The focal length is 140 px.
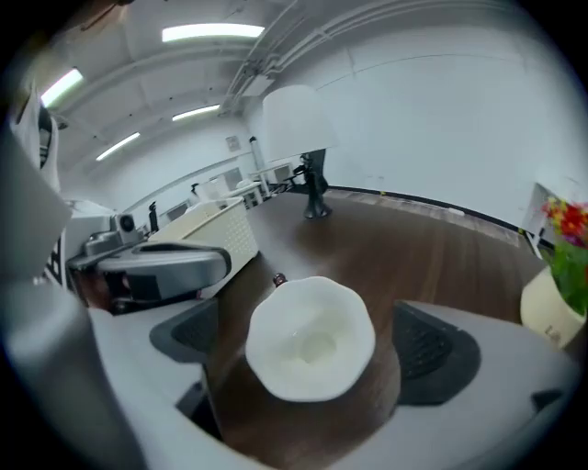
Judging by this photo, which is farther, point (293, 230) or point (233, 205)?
point (293, 230)

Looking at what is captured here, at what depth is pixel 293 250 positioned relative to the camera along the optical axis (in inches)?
12.82

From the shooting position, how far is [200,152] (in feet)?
11.928

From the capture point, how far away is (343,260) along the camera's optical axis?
0.854 feet

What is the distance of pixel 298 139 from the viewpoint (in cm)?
27.0

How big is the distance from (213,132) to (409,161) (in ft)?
18.325

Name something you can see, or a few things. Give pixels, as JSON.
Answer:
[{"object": "cup", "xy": [311, 339]}]

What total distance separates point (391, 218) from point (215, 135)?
5748 millimetres

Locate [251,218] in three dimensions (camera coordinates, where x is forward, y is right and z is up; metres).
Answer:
(0.571, -0.213, 0.063)

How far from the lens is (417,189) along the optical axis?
1.723 metres

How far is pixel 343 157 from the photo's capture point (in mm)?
2437

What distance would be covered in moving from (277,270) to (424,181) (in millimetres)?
2455

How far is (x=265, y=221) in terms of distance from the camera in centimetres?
50.5

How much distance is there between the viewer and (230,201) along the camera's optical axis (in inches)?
12.53

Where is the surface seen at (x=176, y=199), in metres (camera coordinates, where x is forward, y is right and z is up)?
(3.580, -4.086, 1.121)

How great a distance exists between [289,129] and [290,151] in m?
0.051

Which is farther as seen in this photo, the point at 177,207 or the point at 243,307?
the point at 177,207
